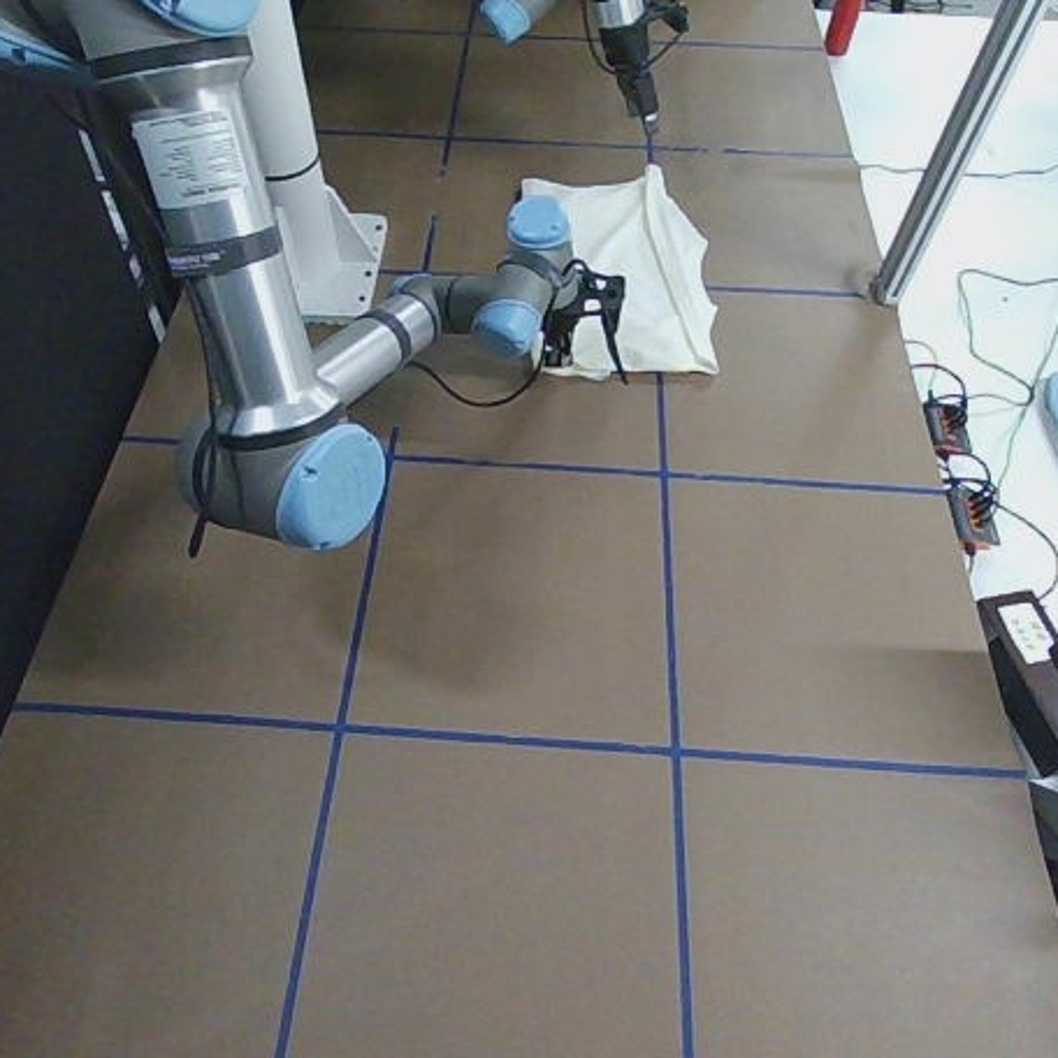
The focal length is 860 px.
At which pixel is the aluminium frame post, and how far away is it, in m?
(940, 203), 1.260 m
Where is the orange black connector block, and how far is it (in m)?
(947, 423), 1.375 m
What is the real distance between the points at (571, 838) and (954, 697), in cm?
49.9
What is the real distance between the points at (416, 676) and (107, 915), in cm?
40.9
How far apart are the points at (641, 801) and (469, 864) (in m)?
0.204
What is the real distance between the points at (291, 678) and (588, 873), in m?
0.419
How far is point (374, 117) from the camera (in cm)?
174.5
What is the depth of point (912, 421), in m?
1.289
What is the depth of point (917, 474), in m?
1.232
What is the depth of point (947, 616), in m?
1.106
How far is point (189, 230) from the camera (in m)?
0.654
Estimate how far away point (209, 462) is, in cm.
78.2
